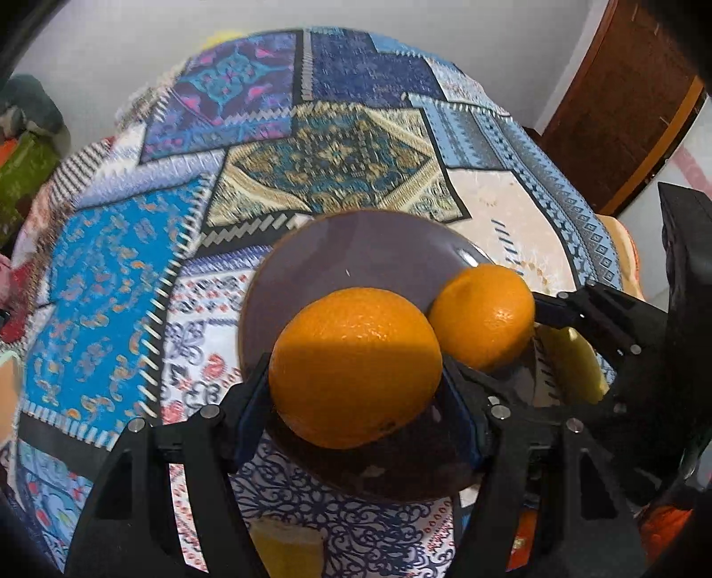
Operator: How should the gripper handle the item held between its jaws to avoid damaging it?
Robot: It should hold the item with gentle, even pressure so that the skin is not bruised or split.
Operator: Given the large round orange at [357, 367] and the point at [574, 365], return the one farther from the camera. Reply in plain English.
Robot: The farther one is the point at [574, 365].
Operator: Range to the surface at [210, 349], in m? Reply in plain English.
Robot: Approximately 0.142 m.
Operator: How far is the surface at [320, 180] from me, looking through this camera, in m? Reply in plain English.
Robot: About 0.236 m.
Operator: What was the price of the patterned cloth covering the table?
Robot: The price of the cloth cannot be determined from the photo.
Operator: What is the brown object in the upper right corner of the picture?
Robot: A wooden door or panel
